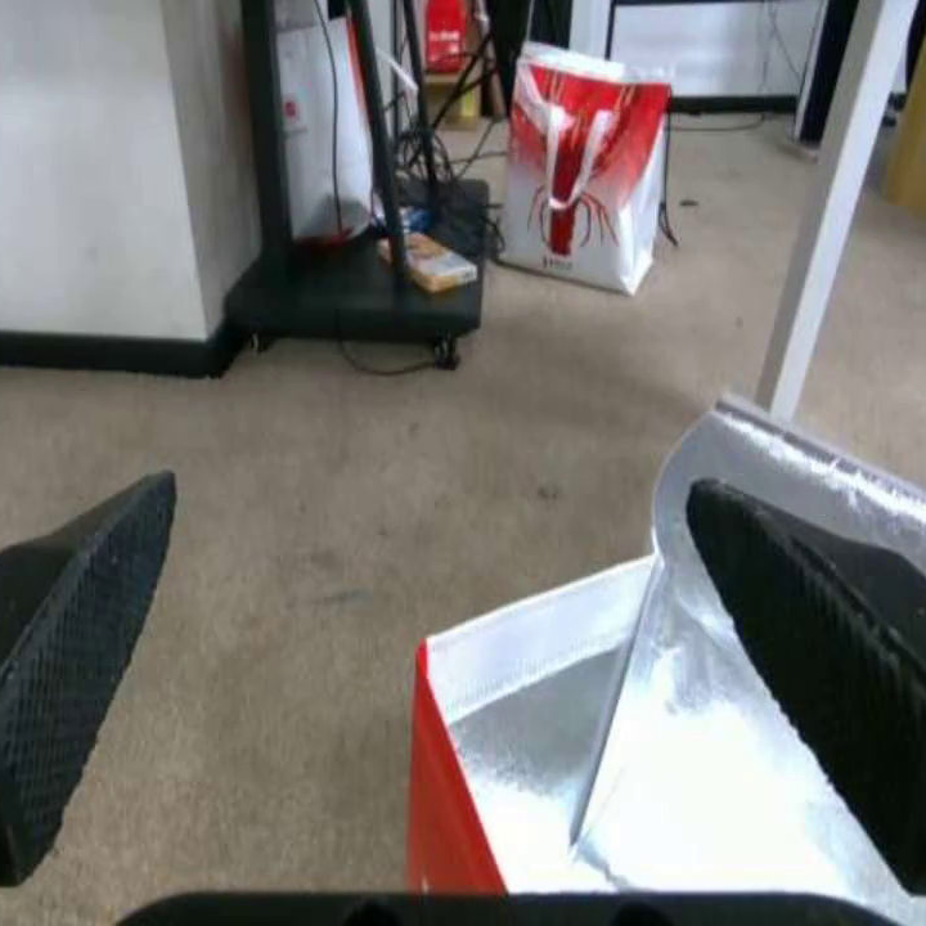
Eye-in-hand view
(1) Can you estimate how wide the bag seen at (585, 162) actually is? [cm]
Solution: roughly 28.3 cm
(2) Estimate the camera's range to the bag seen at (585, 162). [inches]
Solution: roughly 44.5 in
